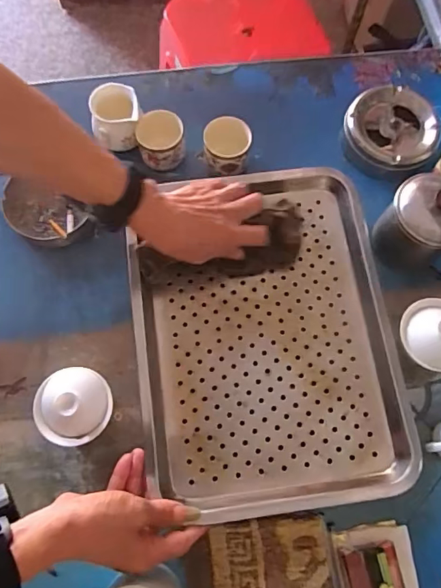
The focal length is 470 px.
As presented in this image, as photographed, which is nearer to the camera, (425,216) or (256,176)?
(425,216)

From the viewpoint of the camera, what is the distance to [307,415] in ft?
1.701

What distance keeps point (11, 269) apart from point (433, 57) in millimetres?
677

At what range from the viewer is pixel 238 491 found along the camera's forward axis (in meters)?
0.493

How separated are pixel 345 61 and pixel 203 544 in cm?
67.3

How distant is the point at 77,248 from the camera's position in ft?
1.944

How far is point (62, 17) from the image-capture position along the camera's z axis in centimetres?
161.3

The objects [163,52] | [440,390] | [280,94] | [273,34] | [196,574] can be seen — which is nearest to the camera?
[196,574]

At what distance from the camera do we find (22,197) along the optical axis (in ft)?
2.017

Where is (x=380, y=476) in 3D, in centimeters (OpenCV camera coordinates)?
(16.8, 19.1, 49.2)

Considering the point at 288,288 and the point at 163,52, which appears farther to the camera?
the point at 163,52

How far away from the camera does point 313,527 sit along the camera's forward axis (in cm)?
48.9

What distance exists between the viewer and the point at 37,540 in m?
0.381

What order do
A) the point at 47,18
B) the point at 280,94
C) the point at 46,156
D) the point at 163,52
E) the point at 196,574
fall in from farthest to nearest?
the point at 47,18, the point at 163,52, the point at 280,94, the point at 196,574, the point at 46,156

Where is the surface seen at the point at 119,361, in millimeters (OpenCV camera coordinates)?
(-121, 81, 560)

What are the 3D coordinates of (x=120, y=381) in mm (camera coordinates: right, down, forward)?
(-117, 103, 552)

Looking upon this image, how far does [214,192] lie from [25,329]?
0.928 feet

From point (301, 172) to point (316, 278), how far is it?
13.7cm

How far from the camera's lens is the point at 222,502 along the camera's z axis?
1.588 ft

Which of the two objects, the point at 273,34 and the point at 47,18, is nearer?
the point at 273,34

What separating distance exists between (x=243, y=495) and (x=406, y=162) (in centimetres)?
45.2

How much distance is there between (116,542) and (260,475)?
163 millimetres

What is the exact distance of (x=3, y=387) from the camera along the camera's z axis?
549mm
